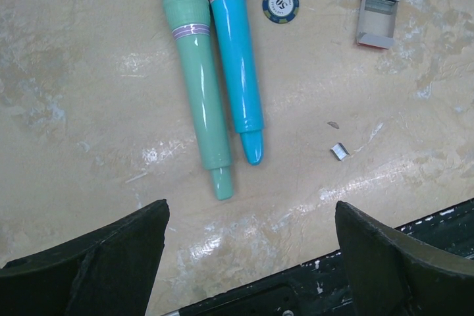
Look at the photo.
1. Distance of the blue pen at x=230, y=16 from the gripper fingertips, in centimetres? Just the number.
20.6
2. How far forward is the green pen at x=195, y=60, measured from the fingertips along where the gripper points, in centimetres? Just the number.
17.2
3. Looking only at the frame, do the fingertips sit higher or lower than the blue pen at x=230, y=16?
lower
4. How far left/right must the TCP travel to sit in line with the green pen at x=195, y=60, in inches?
left 2.4
